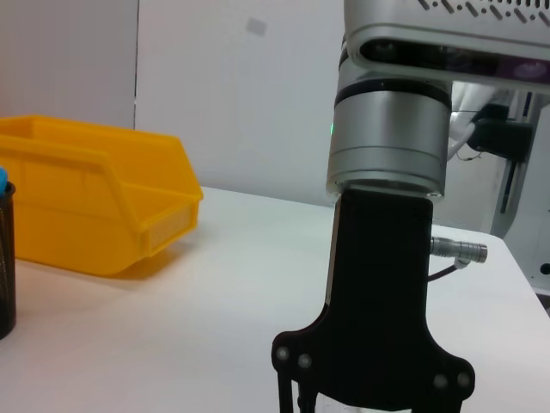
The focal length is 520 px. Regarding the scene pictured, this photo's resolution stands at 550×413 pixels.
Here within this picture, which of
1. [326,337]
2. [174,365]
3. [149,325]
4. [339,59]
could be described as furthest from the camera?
[339,59]

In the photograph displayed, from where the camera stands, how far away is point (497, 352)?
0.429 meters

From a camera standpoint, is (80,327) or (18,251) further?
(18,251)

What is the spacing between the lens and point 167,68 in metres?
0.870

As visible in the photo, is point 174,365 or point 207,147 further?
point 207,147

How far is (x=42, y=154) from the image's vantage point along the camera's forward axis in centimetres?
46.1

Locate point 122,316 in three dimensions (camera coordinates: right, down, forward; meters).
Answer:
(-0.118, 0.086, 0.423)

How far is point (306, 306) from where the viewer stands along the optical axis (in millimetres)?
472

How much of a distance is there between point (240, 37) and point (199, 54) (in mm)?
73

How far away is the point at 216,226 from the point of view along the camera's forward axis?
2.204ft

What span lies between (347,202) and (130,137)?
16.15 inches

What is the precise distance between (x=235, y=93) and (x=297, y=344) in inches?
27.16

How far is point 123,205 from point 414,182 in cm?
30.3

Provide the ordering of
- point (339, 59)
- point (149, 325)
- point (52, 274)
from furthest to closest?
point (339, 59) → point (52, 274) → point (149, 325)

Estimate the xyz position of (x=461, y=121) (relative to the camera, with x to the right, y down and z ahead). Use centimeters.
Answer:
(64.4, -29.4, 177.4)

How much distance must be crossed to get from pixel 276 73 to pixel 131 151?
33.7 centimetres

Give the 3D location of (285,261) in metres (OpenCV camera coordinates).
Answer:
(0.018, 0.058, 0.574)

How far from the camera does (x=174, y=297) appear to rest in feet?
1.519

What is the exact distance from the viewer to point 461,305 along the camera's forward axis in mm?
511

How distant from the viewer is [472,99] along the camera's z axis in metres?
1.745

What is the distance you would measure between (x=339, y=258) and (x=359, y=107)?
64 millimetres

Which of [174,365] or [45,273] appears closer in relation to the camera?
[174,365]

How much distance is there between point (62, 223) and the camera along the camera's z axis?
0.479 meters
